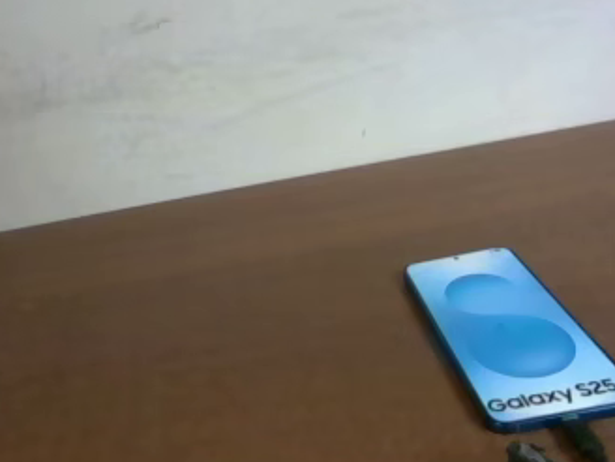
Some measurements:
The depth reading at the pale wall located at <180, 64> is 56.7 cm.
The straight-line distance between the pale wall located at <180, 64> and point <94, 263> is 20.1 cm.
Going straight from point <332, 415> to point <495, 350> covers 10.1 cm.
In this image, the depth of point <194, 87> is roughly 57.8 cm.
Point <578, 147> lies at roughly 61.4 cm from the camera.
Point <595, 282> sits 42.2 cm from the camera.
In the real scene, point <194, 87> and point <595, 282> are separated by 37.3 cm, point to point.
